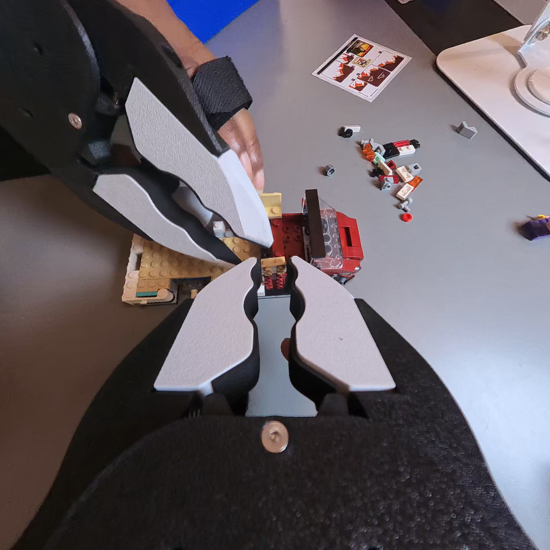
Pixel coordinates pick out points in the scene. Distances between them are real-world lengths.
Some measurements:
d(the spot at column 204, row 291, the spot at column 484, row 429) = 20.4 centimeters
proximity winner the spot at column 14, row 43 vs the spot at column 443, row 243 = The spot at column 14, row 43
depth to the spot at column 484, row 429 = 15.5 centimeters
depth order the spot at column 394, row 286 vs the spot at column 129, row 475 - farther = The spot at column 394, row 286
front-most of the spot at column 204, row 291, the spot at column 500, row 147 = The spot at column 204, row 291
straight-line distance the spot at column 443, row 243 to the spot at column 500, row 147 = 13.5 centimeters
